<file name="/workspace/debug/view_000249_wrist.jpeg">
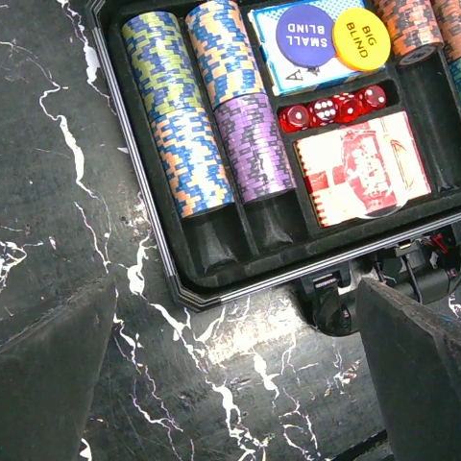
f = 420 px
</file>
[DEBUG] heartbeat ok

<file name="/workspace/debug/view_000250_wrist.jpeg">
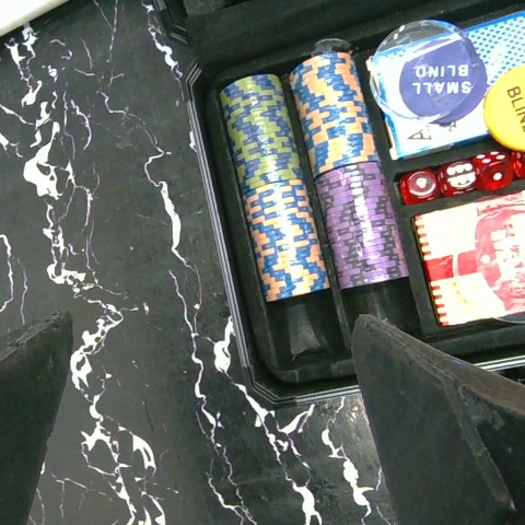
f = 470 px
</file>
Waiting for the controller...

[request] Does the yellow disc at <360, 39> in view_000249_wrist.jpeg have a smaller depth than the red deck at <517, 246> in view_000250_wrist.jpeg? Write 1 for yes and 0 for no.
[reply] 0
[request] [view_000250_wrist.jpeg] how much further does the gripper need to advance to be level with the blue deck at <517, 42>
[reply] 18.8 centimetres
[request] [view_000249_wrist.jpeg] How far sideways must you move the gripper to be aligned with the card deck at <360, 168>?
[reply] 8.8 centimetres to the right
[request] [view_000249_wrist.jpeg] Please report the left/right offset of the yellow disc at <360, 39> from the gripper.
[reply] 9.2 centimetres to the right
